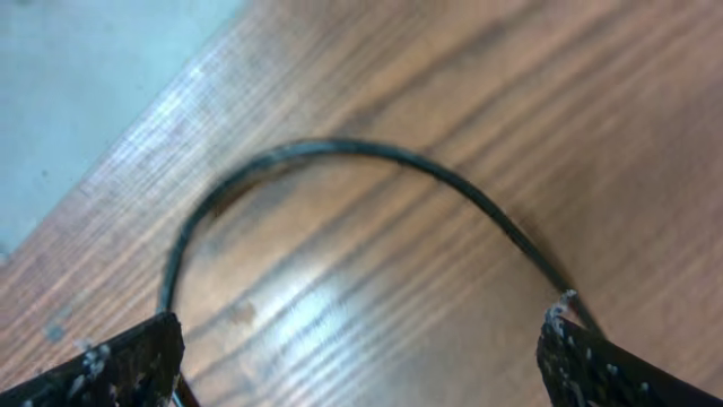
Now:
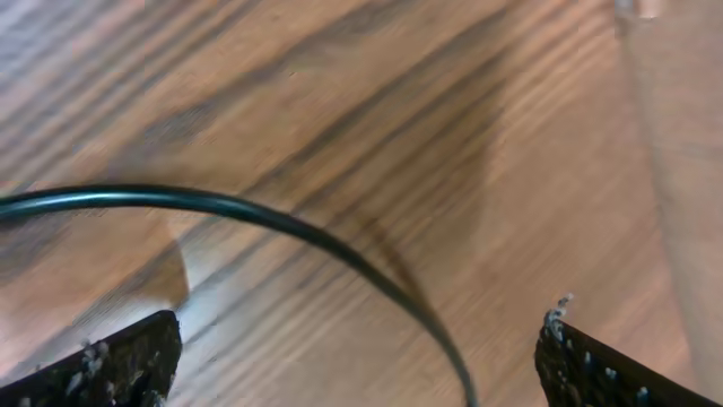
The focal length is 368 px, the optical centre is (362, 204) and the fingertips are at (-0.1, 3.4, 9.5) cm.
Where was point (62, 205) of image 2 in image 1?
[300, 152]
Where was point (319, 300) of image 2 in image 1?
[460, 263]
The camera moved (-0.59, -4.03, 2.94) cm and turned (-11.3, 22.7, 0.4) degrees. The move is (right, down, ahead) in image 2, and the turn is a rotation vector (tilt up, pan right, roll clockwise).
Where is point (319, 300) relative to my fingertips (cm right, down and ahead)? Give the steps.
Same point in image 1: (460, 263)
Lens distortion: small
With the camera's turn undone = (460, 263) rotated by (11.3, -22.7, -0.4) degrees = (311, 188)
Shift in y = 188 - 300 = -112 px
Pixels from centre = 188 - 204 = -16 px
Depth = (focal length * move down - pixels from centre * move ahead) / shift = (368 * (-4.03) - (-16) * 2.94) / (-112) = (-1483.04 - (-47.04)) / (-112) = -1436 / (-112) = 12.8 cm
Right of the camera = (x - centre x) * depth / focal length = (319 - 362) * 12.8 / 368 = -1.5 cm
Down from the camera = (y - centre y) * depth / focal length = (300 - 204) * 12.8 / 368 = 3.3 cm
Offset = (right, down, depth) - fingertips = (-1.5, 3.3, 12.8) - (-0.1, 3.4, 9.5) = (-1.4, -0.1, 3.3) cm
If I closed now, would that point be between the fingertips? no
